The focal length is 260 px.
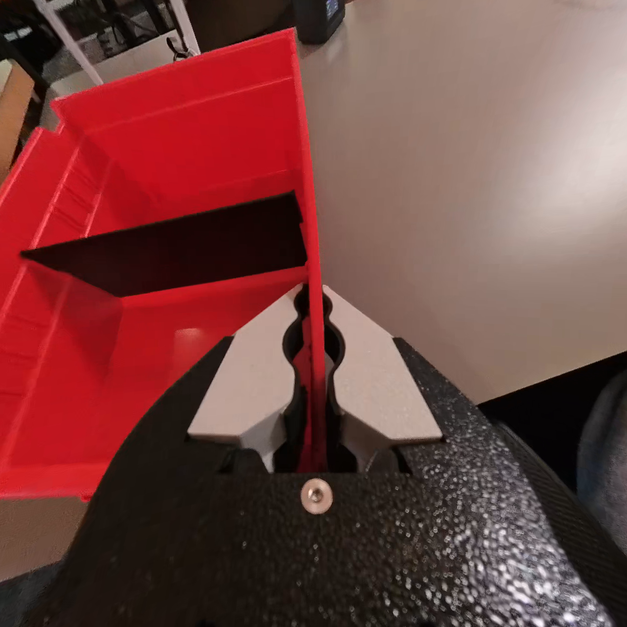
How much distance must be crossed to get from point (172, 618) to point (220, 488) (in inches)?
0.65

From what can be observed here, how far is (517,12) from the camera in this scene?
32.0 cm

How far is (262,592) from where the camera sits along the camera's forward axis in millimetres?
39

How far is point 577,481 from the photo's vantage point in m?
0.242

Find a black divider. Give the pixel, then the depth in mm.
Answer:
(176, 251), 187 mm

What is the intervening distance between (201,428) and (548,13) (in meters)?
0.543

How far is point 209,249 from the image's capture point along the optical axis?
0.188 m

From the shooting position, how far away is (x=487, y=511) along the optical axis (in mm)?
51

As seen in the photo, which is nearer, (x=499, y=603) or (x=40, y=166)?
(x=499, y=603)

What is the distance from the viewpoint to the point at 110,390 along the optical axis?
21.1 cm

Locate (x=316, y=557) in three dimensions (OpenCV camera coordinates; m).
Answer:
(0.000, 0.039, 0.042)

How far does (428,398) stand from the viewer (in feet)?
0.241

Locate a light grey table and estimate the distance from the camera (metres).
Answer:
(458,203), 0.230 metres

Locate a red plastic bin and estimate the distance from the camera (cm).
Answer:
(190, 163), 26.5 cm

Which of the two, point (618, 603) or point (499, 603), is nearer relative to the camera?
point (499, 603)

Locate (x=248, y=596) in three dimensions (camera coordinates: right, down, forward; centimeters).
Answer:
(-1.0, 4.2, 3.9)

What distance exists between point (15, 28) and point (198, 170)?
8.023 feet

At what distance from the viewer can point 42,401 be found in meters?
0.176

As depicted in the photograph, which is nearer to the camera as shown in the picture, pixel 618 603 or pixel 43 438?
pixel 618 603

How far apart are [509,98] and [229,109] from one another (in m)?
0.279
